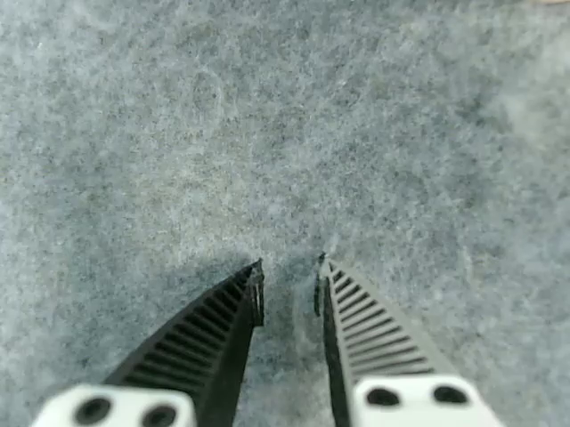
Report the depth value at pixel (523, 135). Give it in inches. 4.3 inches
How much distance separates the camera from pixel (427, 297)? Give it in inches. 4.5 inches
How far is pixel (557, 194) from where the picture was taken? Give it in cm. 10.7 centimetres
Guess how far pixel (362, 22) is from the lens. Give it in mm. 120 millimetres
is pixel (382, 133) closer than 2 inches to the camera no
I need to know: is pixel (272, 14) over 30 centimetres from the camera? no
